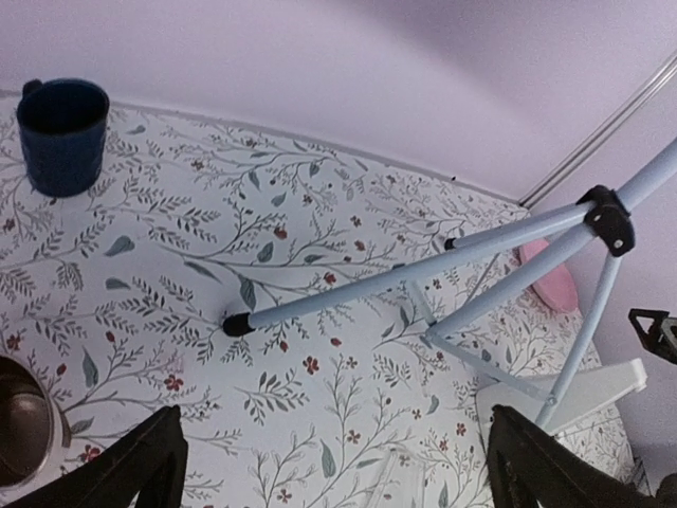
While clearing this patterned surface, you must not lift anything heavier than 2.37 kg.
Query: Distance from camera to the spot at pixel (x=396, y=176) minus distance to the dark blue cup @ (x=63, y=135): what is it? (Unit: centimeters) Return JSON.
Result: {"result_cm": 37.0}
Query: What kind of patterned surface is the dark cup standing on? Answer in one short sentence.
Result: The cup is standing on a white surface with a leaf and flower pattern.
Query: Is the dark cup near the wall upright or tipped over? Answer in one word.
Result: Upright
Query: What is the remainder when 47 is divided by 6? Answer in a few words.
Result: The remainder is 5.
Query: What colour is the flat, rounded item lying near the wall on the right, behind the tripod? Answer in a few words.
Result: It is pink.
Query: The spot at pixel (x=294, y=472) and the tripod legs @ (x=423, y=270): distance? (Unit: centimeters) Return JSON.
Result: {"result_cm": 19.6}
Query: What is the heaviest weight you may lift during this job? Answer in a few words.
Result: 2.37 kg
